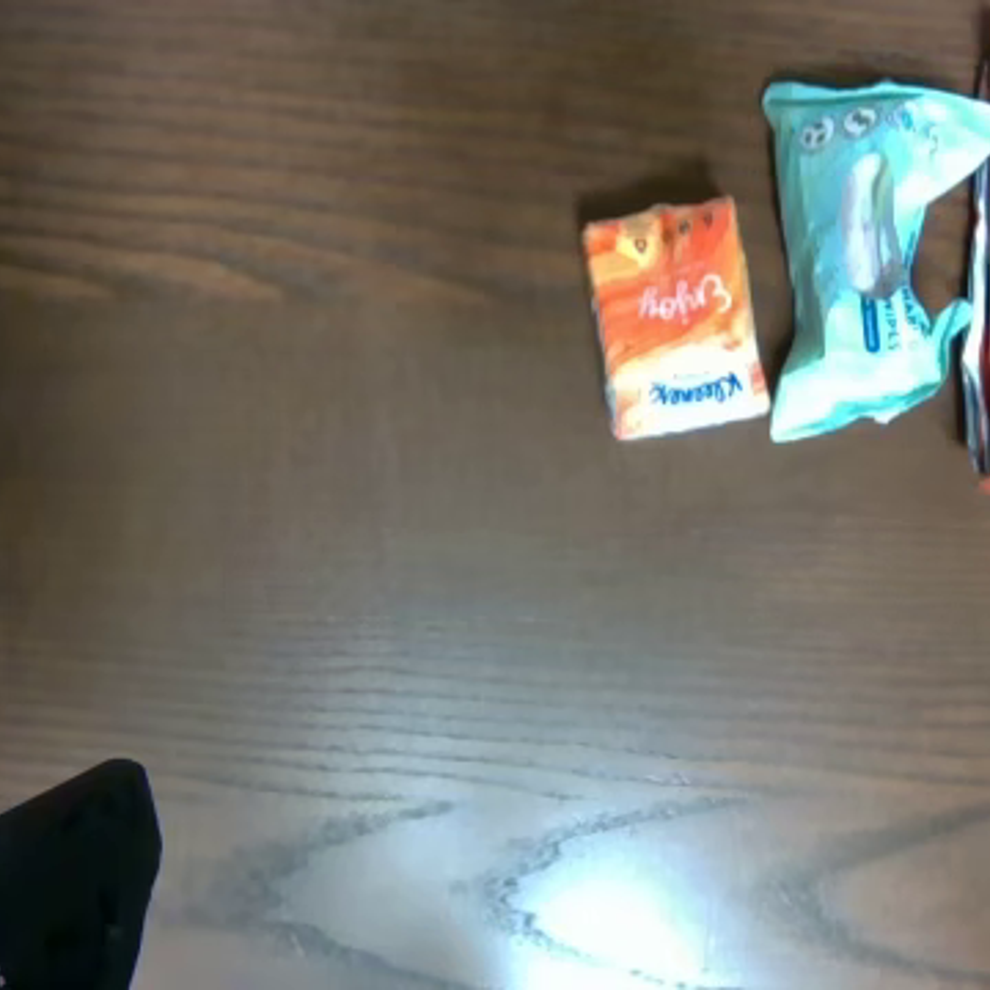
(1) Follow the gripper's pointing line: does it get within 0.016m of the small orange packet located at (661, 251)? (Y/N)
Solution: N.
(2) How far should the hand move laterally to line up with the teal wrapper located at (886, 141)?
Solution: Right 0.098m.
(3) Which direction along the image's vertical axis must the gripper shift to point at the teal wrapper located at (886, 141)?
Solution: Up.
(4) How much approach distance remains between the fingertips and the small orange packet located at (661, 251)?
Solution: About 0.230m.
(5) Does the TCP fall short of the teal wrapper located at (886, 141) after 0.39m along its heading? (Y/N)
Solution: N.
